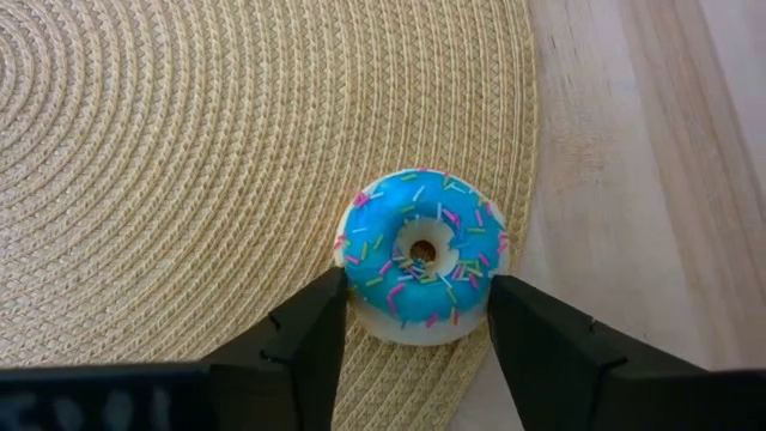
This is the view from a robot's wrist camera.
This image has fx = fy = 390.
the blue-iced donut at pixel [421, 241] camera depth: 11.1 cm
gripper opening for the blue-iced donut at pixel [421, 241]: 4.4 cm
